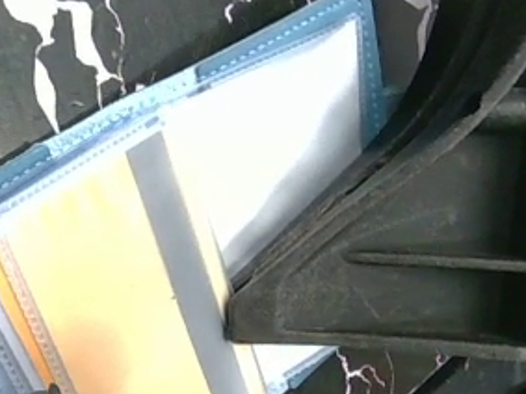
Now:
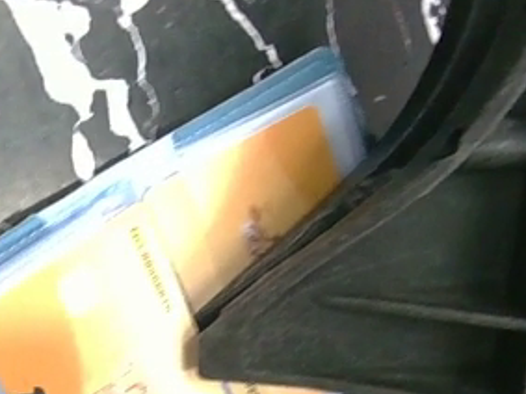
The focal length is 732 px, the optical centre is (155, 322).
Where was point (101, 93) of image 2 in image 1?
[65, 15]
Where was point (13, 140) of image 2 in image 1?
out of view
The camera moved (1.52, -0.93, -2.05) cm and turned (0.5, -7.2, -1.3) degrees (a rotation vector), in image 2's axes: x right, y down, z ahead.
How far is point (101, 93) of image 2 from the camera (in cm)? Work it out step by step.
Match in image 1: (65, 15)
Lens distortion: small
Without the rotation = (65, 15) rotated by (-0.5, 7.2, 1.3) degrees = (164, 24)
Disparity in y = 24 - 93 = -69 px
Pixels from centre = 24 - 322 = -298 px
Depth = (focal length * move down - pixels from centre * move ahead) / disparity = (732 * (-0.93) - (-298) * (-2.05)) / (-69) = (-680.76 - 610.9) / (-69) = -1291.66 / (-69) = 18.7 cm
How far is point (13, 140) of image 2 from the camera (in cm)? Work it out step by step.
Match in image 1: out of view, so can't triangulate
Estimated depth ~ 17.2 cm
